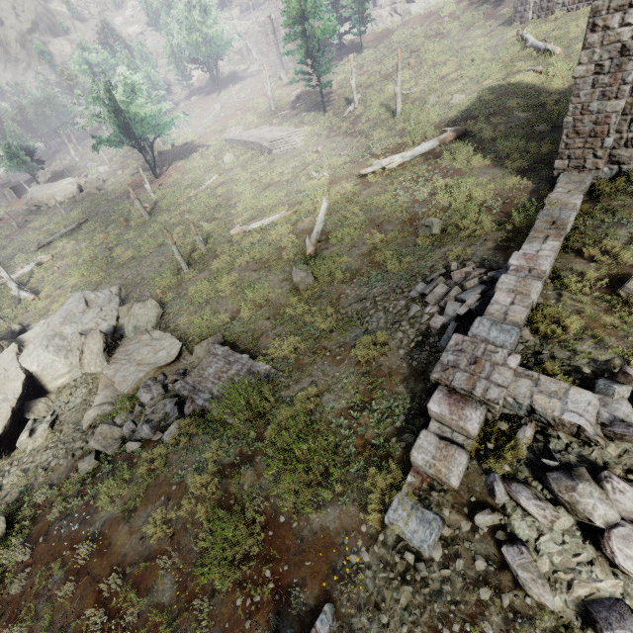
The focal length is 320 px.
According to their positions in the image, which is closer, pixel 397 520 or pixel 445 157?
pixel 397 520

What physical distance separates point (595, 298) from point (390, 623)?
7765 millimetres

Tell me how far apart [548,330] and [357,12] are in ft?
150

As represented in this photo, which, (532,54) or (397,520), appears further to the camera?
(532,54)

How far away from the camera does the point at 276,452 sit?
7.22 meters

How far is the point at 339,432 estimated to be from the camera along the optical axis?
287 inches

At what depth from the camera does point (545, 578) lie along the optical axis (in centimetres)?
461

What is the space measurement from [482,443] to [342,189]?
13.8 metres

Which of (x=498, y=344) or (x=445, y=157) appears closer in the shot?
(x=498, y=344)

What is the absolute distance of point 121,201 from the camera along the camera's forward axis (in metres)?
33.9

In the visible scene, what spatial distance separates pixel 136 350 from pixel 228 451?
723 cm

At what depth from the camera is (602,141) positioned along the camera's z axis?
9.84m

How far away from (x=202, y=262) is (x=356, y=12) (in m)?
38.3

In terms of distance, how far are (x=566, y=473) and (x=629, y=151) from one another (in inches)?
426

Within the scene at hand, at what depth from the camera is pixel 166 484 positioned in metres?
8.02

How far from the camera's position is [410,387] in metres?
7.51

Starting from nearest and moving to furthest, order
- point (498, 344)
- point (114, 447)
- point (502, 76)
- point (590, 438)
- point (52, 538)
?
1. point (590, 438)
2. point (498, 344)
3. point (52, 538)
4. point (114, 447)
5. point (502, 76)

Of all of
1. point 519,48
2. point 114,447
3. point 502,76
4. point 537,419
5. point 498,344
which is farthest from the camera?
point 519,48

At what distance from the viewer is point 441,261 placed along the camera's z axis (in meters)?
10.8

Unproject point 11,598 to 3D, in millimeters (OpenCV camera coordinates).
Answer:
(-6929, 6413, 7188)

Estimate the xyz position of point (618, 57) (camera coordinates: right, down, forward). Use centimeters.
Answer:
(816, -698, 855)

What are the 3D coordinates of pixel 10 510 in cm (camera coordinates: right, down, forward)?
(-898, 570, 928)

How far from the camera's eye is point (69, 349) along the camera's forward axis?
13766 mm
